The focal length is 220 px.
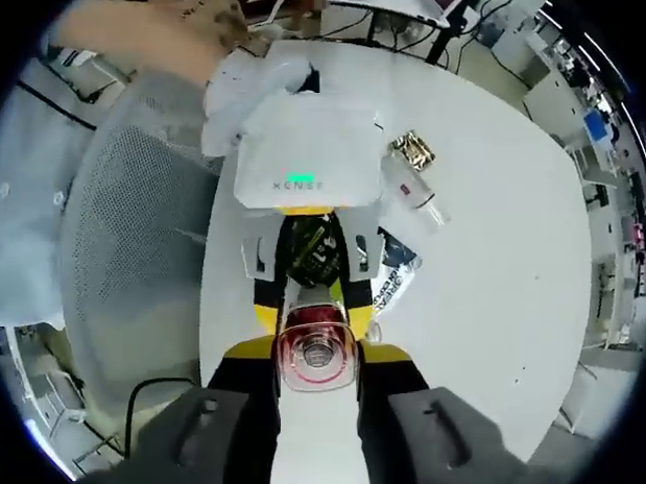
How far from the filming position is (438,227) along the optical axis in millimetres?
284

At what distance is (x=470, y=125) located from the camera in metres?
0.324

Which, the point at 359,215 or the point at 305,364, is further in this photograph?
the point at 359,215

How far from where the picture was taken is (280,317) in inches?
6.45

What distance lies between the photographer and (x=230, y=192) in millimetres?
274

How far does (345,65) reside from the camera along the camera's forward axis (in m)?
0.326

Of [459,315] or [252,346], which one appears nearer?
[252,346]

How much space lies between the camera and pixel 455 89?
1.119 ft

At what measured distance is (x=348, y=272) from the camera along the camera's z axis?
15.8cm

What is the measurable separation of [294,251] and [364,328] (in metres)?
0.132

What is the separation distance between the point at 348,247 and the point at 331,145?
8.6 centimetres

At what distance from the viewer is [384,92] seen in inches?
12.55

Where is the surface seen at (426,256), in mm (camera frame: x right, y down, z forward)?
(141, 19, 277)

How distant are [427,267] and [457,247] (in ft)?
0.207

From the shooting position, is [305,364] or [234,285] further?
[234,285]

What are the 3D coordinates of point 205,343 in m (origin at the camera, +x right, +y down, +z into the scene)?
(-0.157, 0.136, 0.241)

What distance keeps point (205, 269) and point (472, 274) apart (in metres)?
0.382

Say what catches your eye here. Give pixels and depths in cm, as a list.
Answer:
- gold cap [413,150]: 29.8 cm
- green-and-black packet [309,253]: 26.4 cm
- bench [489,233]: 29.0 cm
- dark printed sachet [390,281]: 26.5 cm
